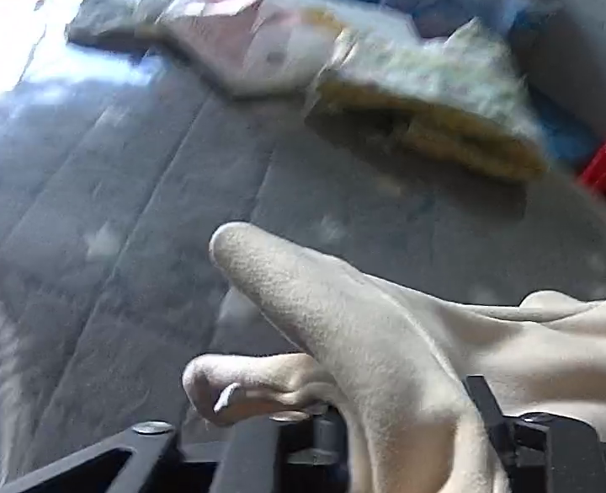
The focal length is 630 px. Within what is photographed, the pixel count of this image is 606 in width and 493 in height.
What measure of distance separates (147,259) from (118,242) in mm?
18

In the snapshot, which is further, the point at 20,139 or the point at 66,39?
the point at 66,39

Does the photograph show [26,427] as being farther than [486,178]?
No

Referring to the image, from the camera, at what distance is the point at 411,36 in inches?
25.30

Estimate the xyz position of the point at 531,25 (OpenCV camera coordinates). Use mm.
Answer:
(573, -572, 1471)

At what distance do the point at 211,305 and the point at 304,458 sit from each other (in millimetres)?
186

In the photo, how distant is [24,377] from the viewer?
0.226 m

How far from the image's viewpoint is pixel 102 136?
1.175 ft

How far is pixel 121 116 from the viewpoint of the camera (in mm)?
380

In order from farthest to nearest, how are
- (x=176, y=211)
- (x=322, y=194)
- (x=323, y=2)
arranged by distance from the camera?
(x=323, y=2) → (x=322, y=194) → (x=176, y=211)

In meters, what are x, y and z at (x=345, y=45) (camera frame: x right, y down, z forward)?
(0.035, -0.180, 0.546)

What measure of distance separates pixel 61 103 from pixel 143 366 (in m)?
0.206

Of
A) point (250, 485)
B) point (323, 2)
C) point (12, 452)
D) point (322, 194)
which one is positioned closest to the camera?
point (250, 485)

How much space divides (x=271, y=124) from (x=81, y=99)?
131mm

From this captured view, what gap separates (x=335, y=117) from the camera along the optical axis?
45.9 centimetres

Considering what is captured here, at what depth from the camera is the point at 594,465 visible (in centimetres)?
8.1

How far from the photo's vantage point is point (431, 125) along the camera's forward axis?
451 millimetres

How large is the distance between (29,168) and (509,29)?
53.64 inches

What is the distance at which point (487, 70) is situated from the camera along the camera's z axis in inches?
20.62

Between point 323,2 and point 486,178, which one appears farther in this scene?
point 323,2

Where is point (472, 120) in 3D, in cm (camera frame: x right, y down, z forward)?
(12.2, -9.2, 44.0)

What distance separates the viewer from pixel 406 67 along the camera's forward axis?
51.5 cm

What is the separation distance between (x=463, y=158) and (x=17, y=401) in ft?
1.142
